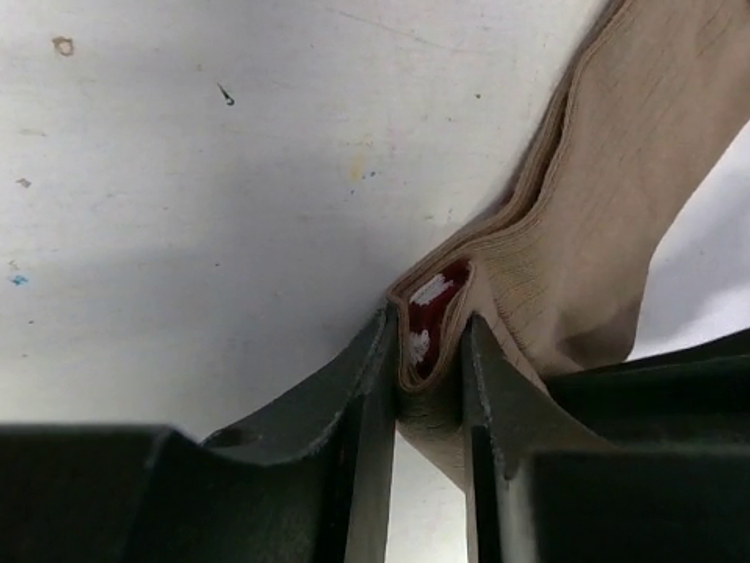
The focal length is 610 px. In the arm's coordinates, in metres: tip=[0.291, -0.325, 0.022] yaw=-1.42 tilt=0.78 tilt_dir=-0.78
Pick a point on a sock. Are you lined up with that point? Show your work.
Sock: pixel (694, 108)
Spot straight below the gripper: (429, 322)
Error right in the picture: about 0.106 m
Error up in the picture: about 0.038 m
Picture right, in the arm's axes = (cos(yaw), sin(yaw)) = (cos(-1.42), sin(-1.42)) = (0.150, -0.989)
Picture up, in the arm's axes = (-sin(yaw), cos(yaw)) = (0.989, 0.150)
Move = error right * picture right + error up * picture up = 0.106 * (0.150, -0.989) + 0.038 * (0.989, 0.150) = (0.053, -0.099) m
Goal = tip + move = (0.291, -0.325) + (0.053, -0.099) = (0.344, -0.424) m
Length of the move = sqrt(0.053^2 + (-0.099)^2) = 0.112 m
Lined up (within 0.02 m)? 0.112 >= 0.02, so no
